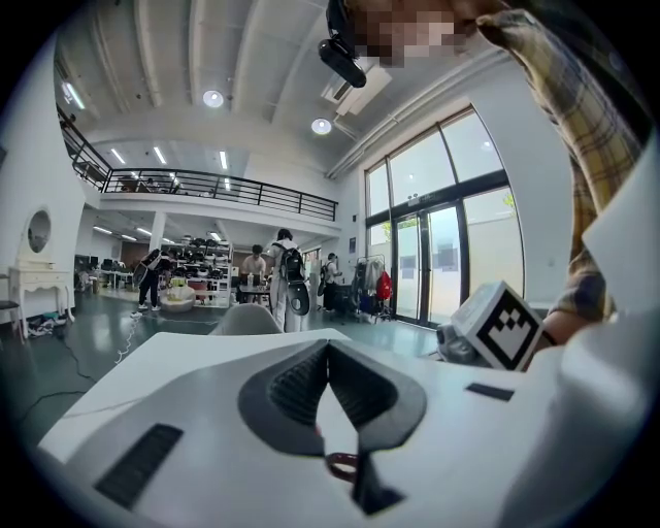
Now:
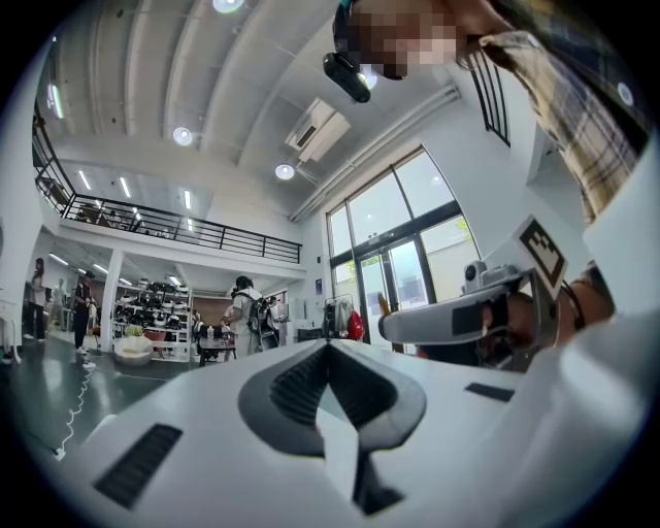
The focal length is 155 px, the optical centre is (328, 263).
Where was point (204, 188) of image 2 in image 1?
[239, 147]
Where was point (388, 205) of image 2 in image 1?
[431, 167]
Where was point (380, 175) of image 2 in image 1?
[424, 133]
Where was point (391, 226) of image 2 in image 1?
[433, 188]
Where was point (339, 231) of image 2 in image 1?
[378, 190]
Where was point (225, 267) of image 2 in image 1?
[263, 223]
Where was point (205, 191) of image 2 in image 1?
[241, 150]
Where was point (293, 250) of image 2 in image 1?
[329, 207]
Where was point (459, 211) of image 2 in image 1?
[506, 183]
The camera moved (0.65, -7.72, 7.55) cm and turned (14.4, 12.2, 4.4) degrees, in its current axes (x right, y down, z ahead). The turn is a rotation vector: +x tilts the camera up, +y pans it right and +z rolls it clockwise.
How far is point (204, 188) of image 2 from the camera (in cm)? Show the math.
Match in image 1: (239, 147)
Lens distortion: too large to triangulate
Depth by eye: about 376.8 cm
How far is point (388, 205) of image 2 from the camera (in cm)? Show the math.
Match in image 1: (431, 167)
Lens distortion: too large to triangulate
Depth by eye: about 341.8 cm
